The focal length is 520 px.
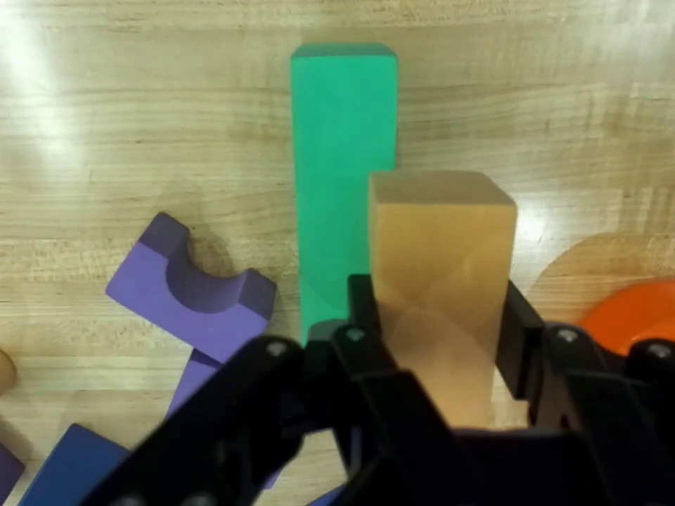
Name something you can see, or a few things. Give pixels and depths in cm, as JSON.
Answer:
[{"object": "purple arch", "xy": [190, 320], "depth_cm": 25.9}, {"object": "big arch", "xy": [159, 291], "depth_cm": 25.2}]

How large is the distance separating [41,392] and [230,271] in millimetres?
156

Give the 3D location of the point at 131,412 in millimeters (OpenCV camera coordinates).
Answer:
(-135, 105, 337)

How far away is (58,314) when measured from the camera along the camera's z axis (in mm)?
303

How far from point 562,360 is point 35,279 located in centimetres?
28.4

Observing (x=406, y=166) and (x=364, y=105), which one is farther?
(x=406, y=166)

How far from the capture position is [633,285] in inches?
11.57

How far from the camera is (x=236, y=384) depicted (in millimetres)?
104

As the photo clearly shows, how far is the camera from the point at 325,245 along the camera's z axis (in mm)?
197

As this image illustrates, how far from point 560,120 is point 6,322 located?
0.327 meters

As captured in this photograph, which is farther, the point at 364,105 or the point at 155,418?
the point at 155,418

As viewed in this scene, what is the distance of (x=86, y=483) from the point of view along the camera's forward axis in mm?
315

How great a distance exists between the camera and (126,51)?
0.239 meters

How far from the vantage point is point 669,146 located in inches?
10.21

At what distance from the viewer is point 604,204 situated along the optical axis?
0.273m

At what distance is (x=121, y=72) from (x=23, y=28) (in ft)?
0.148

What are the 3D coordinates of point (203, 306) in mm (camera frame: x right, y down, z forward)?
(-68, 27, 262)

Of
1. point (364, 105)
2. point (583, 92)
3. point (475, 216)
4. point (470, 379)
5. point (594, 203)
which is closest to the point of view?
point (475, 216)
